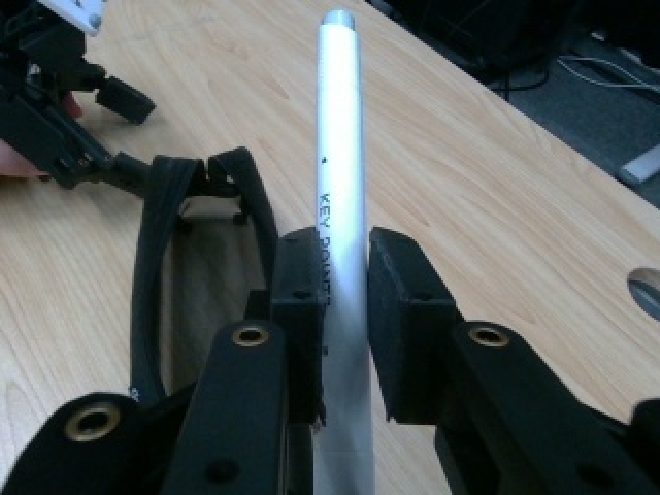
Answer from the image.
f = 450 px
- white pen position in the image: 341,194
- the spot at 25,48 depth estimate: 23 cm.
- the spot at 549,271 depth from viewpoint: 34 cm.
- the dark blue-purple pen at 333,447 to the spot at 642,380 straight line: No dark blue-purple pen in view.
